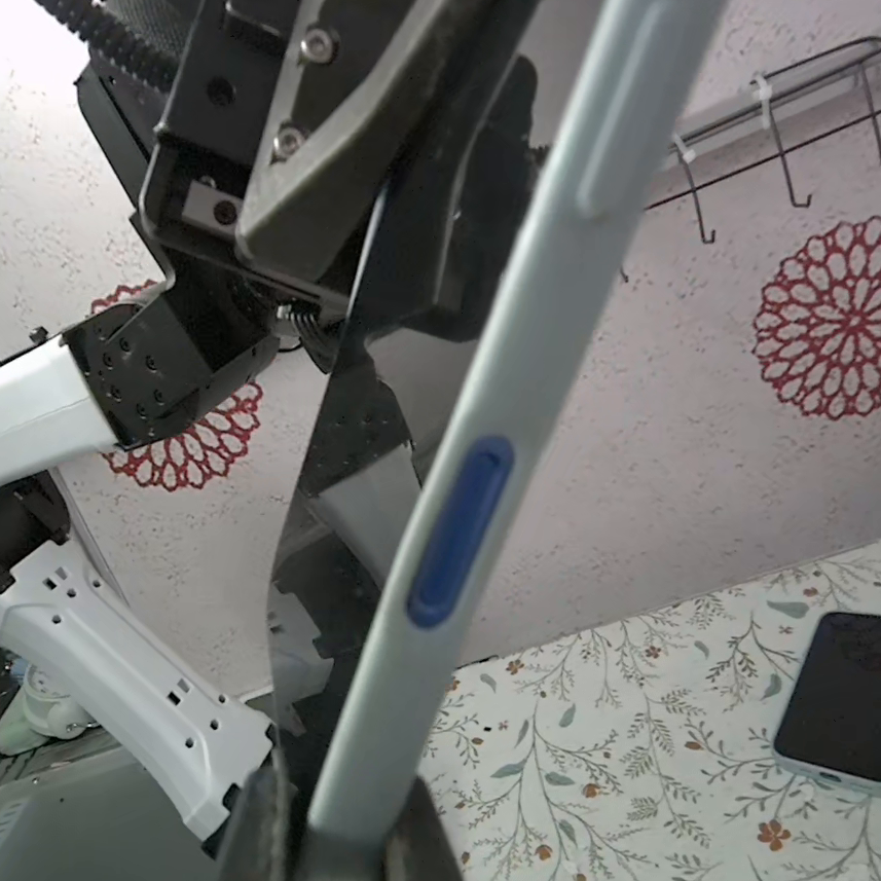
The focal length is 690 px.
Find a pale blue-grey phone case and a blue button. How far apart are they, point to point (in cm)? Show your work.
Pale blue-grey phone case: at (529, 291), depth: about 6.9 cm
Blue button: at (461, 530), depth: about 7.5 cm
Gap in the image plane: about 2.4 cm
Depth gap = 7.5 - 6.9 = 0.6 cm
Total distance = sqrt(gap in the image plane^2 + depth gap^2) = sqrt(2.4^2 + 0.6^2) = 2.5 cm
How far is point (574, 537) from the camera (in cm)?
70.9
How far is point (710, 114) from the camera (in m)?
0.559
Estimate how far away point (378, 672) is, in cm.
7.9
